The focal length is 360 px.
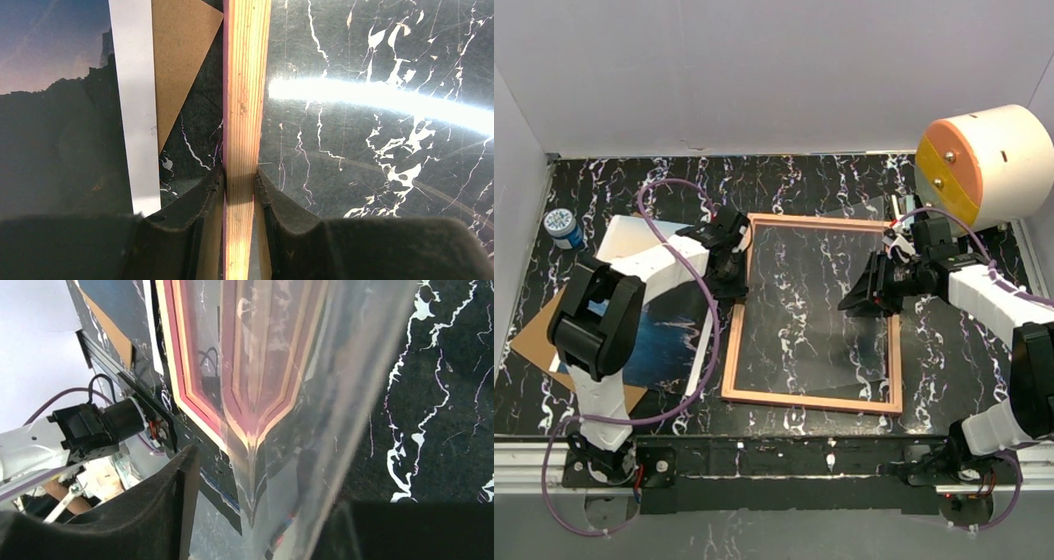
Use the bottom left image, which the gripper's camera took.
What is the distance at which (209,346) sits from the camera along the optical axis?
12.88 inches

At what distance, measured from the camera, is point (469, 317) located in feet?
0.473

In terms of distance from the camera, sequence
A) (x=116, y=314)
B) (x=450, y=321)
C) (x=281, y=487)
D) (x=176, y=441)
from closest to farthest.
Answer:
(x=281, y=487)
(x=450, y=321)
(x=116, y=314)
(x=176, y=441)

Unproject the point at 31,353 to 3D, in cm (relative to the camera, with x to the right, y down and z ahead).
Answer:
(-45.1, -13.9, 73.2)

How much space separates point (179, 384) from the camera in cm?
38.9

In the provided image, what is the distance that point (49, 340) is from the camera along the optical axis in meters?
0.741

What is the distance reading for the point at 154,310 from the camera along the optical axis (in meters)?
0.381

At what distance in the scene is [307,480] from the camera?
297mm

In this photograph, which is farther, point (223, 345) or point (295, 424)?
point (223, 345)

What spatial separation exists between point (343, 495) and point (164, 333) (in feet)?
0.778

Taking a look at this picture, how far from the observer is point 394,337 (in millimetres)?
175

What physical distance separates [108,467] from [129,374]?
62.1 centimetres

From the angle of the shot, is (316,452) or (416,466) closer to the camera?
(416,466)

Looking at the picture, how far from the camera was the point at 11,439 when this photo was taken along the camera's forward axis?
465mm

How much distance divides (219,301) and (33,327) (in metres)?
0.598

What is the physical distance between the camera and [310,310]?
0.211m

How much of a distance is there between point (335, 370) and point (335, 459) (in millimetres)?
71

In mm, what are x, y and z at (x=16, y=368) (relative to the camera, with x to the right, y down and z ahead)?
(-480, -108, 728)

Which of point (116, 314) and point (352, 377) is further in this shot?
point (116, 314)

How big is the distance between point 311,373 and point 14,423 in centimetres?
78.6

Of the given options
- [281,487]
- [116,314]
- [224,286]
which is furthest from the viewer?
[116,314]

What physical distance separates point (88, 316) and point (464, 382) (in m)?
0.665

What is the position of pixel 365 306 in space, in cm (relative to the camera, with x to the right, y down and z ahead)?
(6.0, -5.8, 18.0)
